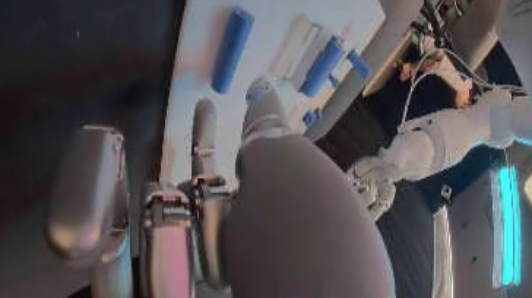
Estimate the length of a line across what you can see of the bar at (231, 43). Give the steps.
Physical size ≈ 5.0 cm
Endpoints: (215, 91), (244, 10)
Size in the image = √((244 - 215)² + (91 - 10)²) = 86 px
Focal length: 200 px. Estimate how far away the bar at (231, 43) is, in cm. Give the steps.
Distance from the camera = focal length · physical size / size in the image = 200 · 5.0 / 86 = 11.6 cm
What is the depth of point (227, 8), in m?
0.107
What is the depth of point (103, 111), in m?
0.104
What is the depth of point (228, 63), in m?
0.123
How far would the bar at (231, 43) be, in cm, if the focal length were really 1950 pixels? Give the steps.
Distance from the camera = focal length · physical size / size in the image = 1950 · 5.0 / 86 = 113.4 cm
